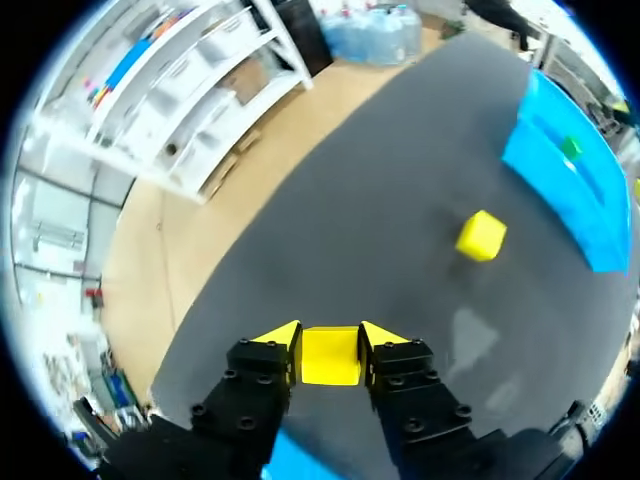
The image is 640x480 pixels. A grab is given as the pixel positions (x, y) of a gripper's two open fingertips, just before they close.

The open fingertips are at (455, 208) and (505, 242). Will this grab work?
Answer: Yes

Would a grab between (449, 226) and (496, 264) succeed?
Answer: Yes

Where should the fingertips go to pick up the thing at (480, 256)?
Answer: [[453, 224], [497, 253]]

